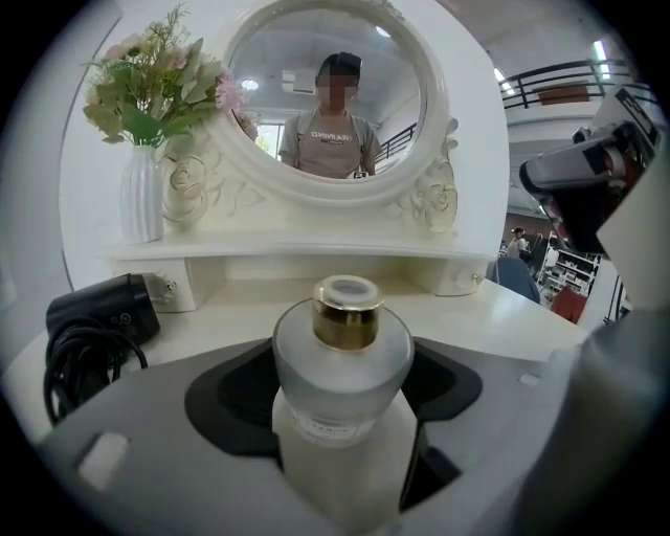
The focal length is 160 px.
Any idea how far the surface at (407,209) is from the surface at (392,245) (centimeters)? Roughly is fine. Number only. 16
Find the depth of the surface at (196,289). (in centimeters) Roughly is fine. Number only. 16
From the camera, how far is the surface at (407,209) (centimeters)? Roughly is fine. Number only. 31
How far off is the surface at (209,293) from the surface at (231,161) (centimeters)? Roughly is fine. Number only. 21
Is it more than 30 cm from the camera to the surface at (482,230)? Yes
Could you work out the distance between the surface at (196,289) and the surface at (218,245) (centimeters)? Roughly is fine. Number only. 7
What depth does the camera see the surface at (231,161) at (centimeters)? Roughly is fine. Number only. 20
